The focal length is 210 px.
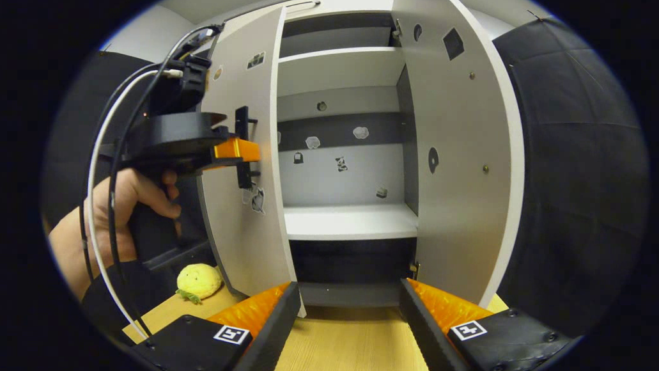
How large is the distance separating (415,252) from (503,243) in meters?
0.302

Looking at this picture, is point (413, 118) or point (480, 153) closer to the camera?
point (480, 153)

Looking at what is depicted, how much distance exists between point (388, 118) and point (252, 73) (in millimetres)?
441

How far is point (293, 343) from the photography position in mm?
381

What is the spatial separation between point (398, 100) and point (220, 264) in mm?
760

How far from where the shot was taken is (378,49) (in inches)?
14.33

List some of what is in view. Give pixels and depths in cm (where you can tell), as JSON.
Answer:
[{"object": "soft yellow toy", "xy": [197, 281], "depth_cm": 54.4}, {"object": "shoe cabinet", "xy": [345, 219], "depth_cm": 50.3}, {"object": "pale wooden floor", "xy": [345, 354]}]

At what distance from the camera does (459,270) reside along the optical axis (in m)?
0.179

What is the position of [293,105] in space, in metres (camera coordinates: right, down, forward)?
(-0.129, -0.312, 0.647)

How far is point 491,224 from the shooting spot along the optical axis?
0.129 meters

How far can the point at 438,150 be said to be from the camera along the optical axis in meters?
0.251

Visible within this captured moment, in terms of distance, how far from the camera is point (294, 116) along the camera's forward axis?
65.2 centimetres

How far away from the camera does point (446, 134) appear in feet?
0.715

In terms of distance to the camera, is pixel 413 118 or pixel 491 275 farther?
pixel 413 118

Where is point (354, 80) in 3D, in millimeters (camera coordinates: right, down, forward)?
(70, -367, 553)

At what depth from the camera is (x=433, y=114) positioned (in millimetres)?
249

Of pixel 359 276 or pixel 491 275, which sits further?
pixel 359 276

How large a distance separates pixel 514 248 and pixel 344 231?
2.864 ft
